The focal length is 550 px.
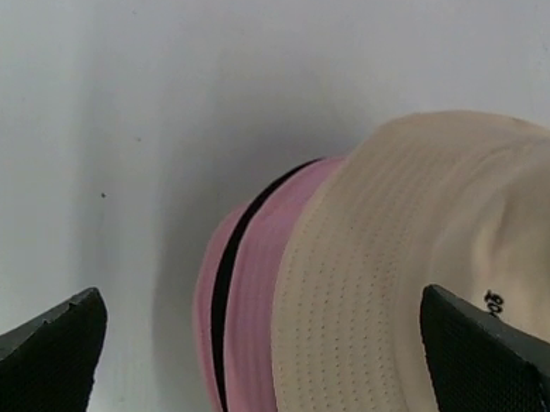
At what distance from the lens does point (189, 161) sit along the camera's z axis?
37.6 cm

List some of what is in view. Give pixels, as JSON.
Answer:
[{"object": "black hat", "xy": [223, 298]}]

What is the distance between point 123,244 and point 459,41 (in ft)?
1.335

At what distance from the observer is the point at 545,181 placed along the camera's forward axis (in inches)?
8.04

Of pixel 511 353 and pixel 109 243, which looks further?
pixel 109 243

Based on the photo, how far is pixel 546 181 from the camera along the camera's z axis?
20.4 cm

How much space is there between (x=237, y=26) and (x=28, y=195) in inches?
7.78

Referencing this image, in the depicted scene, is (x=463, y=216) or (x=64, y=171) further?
(x=64, y=171)

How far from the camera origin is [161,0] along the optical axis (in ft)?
1.249

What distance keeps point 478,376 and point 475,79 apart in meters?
0.519

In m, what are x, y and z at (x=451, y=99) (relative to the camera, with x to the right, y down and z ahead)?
(0.174, -0.105, 0.544)

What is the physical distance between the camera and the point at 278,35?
43.3 centimetres

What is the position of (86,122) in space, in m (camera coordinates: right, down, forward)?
(-0.117, -0.052, 0.340)

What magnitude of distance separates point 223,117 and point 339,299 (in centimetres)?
20.7

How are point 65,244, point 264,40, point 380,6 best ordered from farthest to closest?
point 380,6
point 264,40
point 65,244

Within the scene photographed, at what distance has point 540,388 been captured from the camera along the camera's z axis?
83 mm

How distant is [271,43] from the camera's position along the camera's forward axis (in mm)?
428

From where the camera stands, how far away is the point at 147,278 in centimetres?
34.9
